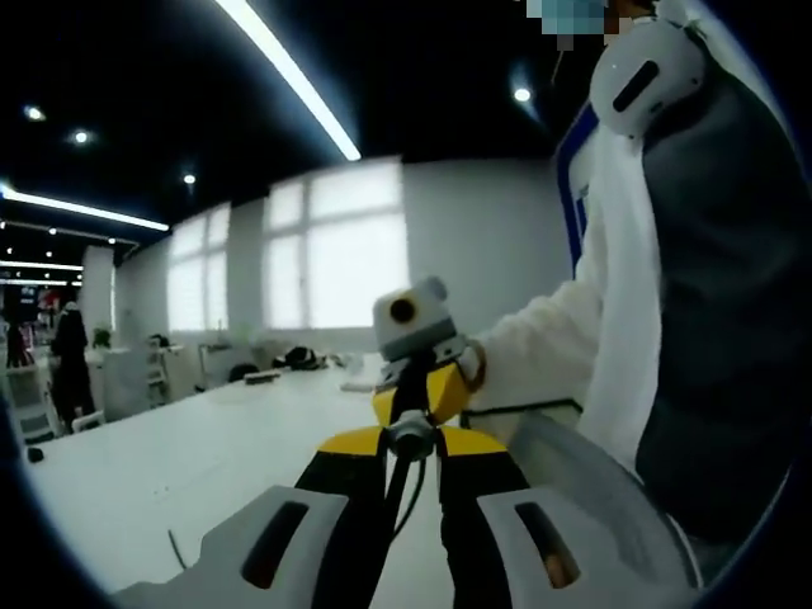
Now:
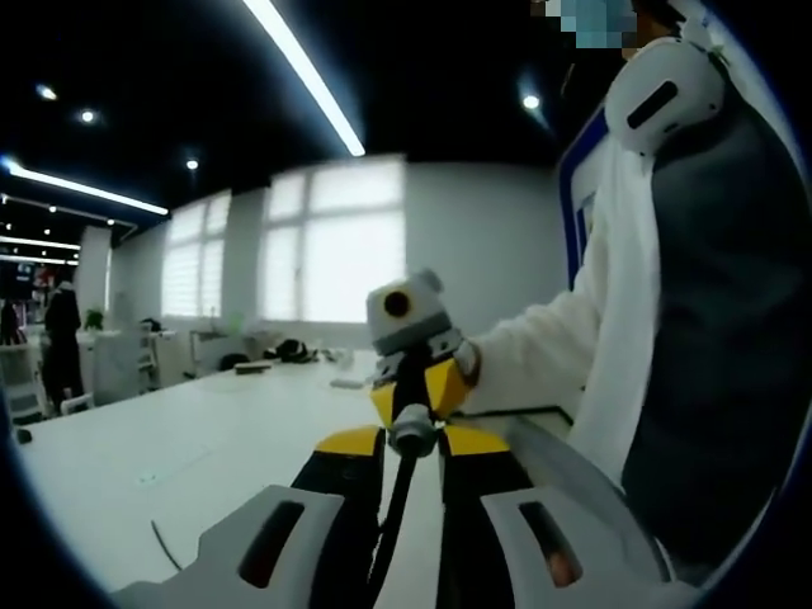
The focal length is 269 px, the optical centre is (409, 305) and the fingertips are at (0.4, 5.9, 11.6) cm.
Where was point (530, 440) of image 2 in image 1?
[540, 433]
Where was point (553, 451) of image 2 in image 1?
[563, 441]
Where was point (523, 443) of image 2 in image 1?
[532, 436]
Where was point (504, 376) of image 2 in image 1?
[510, 371]
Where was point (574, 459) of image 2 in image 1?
[585, 449]
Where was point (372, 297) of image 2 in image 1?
[378, 305]
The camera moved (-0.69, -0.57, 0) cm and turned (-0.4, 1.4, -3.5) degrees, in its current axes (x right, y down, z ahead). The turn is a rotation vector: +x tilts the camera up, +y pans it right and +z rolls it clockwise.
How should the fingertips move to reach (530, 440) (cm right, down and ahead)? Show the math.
Match in image 1: (540, 433)
Lens distortion: too large to triangulate
Depth by eye ≈ 28.7 cm
Right of the camera ≈ 15.6 cm
Down from the camera ≈ 17.3 cm
Offset = (right, down, depth) - fingertips = (15.6, 17.3, 28.7) - (0.4, 5.9, 11.6) = (15.2, 11.4, 17.1) cm
Is that point where the fingertips would close? no
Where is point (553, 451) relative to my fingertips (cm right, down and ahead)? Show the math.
Match in image 1: (563, 441)
Lens distortion: too large to triangulate
Depth by eye ≈ 24.1 cm
Right of the camera ≈ 16.5 cm
Down from the camera ≈ 16.6 cm
Offset = (right, down, depth) - fingertips = (16.5, 16.6, 24.1) - (0.4, 5.9, 11.6) = (16.1, 10.7, 12.5) cm
Is that point where the fingertips would close? no
